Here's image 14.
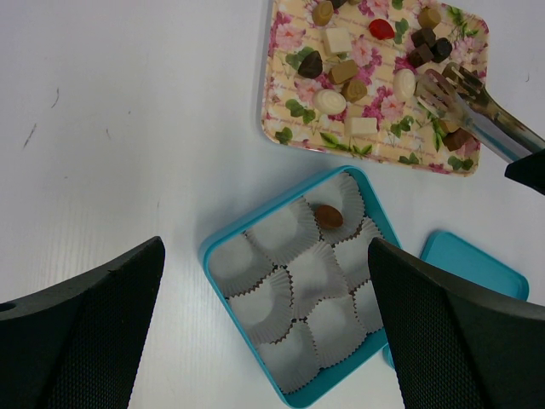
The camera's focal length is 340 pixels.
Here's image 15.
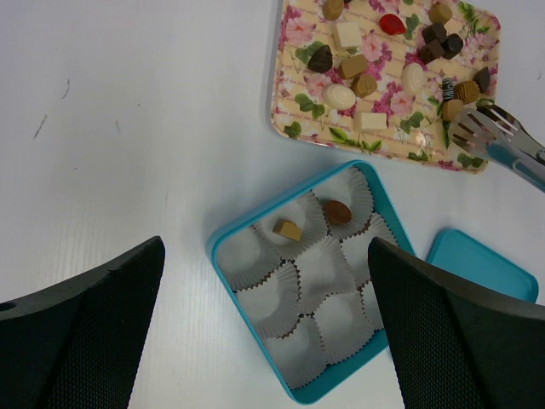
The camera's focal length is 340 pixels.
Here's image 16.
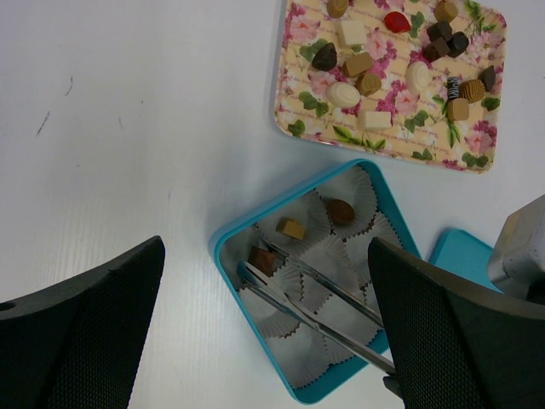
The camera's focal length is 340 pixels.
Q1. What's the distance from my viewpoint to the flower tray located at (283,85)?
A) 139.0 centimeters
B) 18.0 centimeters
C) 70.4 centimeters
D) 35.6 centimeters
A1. D

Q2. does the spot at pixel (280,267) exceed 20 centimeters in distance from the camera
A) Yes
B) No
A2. A

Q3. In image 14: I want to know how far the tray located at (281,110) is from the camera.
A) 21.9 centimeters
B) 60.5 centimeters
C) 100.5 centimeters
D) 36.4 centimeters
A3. D

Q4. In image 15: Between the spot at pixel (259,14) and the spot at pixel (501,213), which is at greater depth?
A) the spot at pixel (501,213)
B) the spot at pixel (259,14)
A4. A

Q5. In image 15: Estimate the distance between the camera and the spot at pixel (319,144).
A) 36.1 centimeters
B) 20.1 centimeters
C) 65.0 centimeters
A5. A

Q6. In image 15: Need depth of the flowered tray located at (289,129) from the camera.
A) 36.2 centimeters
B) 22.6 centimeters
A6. A

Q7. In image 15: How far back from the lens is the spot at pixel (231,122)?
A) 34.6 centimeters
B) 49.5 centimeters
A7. A

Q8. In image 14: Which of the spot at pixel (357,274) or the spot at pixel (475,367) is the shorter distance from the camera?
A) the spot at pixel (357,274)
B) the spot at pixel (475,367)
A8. B

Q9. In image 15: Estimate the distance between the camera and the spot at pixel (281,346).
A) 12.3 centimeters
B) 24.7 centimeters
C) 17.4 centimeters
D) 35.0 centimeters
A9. D

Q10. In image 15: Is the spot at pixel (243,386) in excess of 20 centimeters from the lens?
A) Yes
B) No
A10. A

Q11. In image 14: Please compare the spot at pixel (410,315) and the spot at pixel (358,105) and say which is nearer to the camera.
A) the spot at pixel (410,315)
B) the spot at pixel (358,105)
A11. A

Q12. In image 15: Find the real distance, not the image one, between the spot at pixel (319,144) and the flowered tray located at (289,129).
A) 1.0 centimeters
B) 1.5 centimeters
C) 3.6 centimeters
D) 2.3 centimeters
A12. C

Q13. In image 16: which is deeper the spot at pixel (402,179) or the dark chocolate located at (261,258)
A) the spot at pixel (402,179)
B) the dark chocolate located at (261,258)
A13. A

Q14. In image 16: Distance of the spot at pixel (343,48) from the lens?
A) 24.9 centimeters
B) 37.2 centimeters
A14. B

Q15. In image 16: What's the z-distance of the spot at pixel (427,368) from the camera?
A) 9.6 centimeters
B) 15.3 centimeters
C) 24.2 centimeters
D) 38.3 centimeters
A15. A

